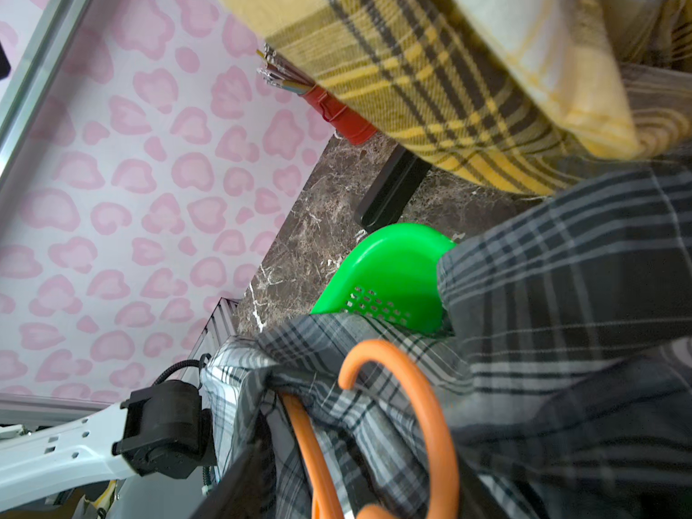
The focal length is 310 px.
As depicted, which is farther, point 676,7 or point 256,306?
point 256,306

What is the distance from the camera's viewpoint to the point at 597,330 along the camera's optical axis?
0.11 m

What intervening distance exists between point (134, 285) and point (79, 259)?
0.09 m

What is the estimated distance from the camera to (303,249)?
51.6 centimetres

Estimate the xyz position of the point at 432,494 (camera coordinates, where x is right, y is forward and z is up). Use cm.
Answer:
(2.1, 7.3, -5.3)

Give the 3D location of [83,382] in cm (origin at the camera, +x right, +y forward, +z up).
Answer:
(-52.2, 60.5, -22.8)

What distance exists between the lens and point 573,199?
0.423 feet

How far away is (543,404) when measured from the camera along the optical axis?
0.11 metres

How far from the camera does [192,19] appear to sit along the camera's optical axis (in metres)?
0.49

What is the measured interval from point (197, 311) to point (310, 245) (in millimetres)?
341

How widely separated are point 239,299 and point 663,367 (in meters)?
0.70

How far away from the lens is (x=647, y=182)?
118 millimetres

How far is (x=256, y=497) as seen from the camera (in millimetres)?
81

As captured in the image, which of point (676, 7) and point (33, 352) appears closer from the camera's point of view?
point (676, 7)

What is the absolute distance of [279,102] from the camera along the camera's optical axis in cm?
59.9

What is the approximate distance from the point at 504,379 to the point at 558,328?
2.7cm

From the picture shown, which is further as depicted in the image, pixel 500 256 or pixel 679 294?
pixel 500 256
